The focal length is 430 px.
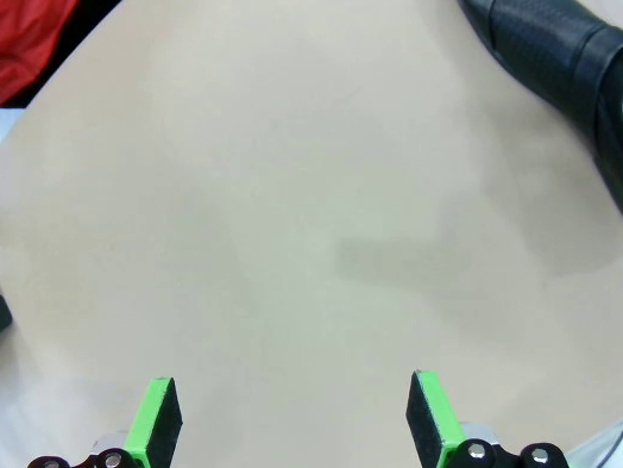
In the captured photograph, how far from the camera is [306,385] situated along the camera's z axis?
35.4 centimetres

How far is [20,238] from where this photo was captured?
0.429m

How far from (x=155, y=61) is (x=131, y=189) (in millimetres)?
126

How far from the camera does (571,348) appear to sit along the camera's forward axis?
297mm

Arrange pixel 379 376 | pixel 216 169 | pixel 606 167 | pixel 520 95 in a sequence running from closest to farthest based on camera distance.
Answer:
pixel 606 167, pixel 520 95, pixel 379 376, pixel 216 169

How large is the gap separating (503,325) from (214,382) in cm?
25.8

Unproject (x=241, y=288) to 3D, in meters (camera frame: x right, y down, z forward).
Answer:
(-0.059, 0.047, 0.363)

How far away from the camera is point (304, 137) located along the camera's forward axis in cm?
34.1

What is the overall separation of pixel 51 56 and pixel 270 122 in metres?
0.465

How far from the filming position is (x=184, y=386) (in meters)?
0.384

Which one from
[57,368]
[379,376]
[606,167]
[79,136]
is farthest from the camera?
[57,368]

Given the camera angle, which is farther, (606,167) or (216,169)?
(216,169)

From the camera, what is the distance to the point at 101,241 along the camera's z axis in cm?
39.7

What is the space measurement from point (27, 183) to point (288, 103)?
320 millimetres

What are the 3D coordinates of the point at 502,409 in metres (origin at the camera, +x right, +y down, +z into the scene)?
(0.161, 0.142, 0.314)

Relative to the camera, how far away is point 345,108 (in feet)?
1.088

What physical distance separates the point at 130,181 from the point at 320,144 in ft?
0.609

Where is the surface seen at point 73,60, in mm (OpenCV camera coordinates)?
(-256, -195, 395)

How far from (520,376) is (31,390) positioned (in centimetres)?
55.4

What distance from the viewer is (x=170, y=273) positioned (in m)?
0.379

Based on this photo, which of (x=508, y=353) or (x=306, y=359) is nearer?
(x=508, y=353)

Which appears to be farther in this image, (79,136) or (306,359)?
(79,136)

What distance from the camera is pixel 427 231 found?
0.323 meters
